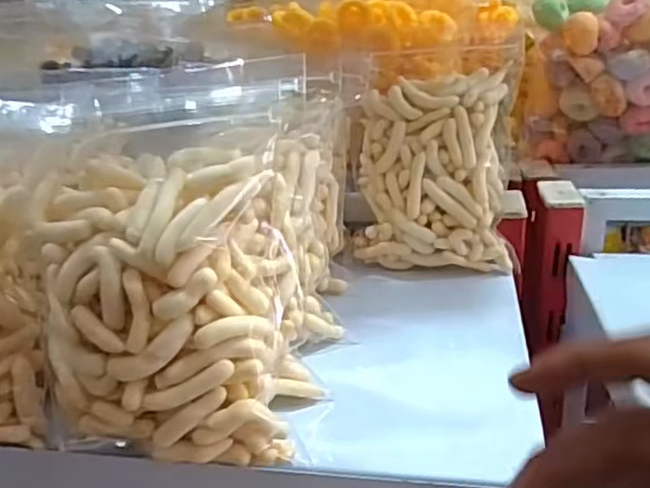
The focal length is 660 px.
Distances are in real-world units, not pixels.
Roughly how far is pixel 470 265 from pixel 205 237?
270 millimetres

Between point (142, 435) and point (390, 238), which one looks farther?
point (390, 238)

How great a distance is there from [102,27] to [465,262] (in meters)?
0.35

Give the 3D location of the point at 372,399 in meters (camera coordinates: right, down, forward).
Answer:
(0.026, 0.085, 0.364)

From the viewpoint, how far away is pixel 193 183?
30.4cm

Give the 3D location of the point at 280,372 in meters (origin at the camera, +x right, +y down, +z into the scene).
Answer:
(-0.023, 0.068, 0.351)

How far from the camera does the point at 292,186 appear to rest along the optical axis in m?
0.39

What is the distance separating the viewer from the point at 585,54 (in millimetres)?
553

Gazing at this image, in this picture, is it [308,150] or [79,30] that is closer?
[308,150]

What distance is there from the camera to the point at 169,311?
28.3cm

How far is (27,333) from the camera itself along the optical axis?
0.34 meters

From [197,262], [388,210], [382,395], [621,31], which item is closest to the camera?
[197,262]

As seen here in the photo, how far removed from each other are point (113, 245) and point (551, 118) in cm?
47.6

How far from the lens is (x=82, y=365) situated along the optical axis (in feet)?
0.98

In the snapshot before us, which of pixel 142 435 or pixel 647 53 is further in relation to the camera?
pixel 647 53

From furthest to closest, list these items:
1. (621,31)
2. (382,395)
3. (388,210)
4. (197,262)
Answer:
(621,31) > (388,210) > (382,395) > (197,262)

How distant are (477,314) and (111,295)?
0.26m

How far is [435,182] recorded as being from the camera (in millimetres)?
485

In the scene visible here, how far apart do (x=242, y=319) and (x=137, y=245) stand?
0.06 m

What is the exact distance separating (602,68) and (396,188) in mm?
223

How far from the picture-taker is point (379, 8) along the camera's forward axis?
1.817 feet

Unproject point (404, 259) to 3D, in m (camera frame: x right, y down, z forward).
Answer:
(0.060, 0.012, 0.501)

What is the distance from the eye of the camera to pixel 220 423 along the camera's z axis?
0.947 feet
